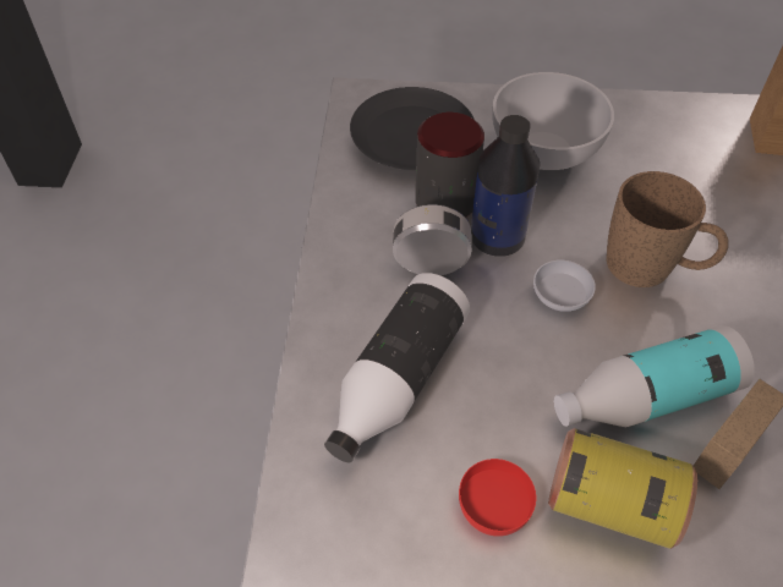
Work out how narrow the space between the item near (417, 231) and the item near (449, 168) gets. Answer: 4.8 centimeters
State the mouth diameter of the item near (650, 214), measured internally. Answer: 8.2 centimeters
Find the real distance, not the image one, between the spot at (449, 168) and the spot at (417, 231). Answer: 9.0 centimeters
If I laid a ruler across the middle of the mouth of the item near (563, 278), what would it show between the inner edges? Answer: 6.3 centimeters
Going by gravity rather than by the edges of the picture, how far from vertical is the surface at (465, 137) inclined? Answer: 90 degrees
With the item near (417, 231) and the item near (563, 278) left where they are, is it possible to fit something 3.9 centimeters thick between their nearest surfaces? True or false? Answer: True
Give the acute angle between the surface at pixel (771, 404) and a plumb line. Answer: 90 degrees
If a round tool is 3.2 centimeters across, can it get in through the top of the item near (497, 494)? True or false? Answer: True
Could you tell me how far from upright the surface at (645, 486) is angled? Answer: 73 degrees
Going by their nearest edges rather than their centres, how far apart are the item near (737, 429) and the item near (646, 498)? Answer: 2.6 centimeters
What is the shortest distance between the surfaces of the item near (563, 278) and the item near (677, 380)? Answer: 8.3 centimeters
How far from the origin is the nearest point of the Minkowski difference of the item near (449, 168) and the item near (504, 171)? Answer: 1.1 centimeters
